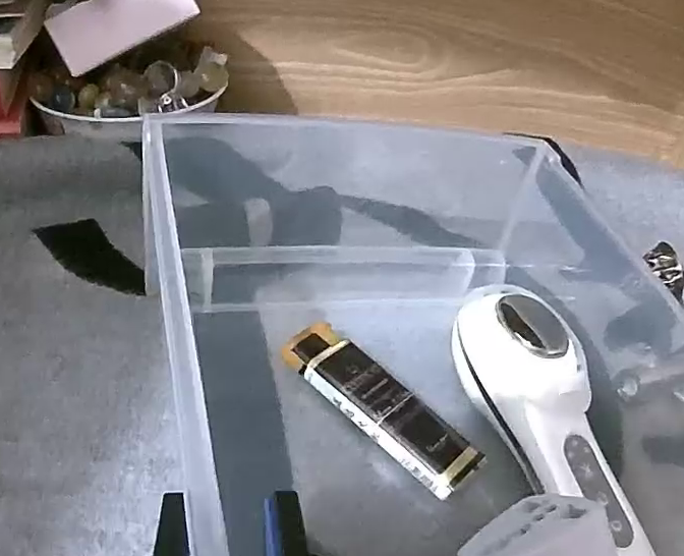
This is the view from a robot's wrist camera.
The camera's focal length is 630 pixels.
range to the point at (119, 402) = 19.8 cm
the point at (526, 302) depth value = 22.1 cm
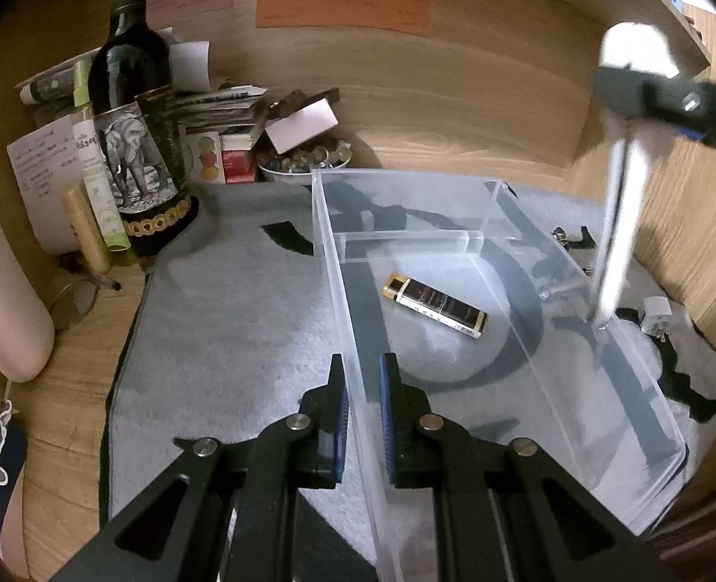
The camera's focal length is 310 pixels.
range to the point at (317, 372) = 18.1 cm
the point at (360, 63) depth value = 29.5 cm
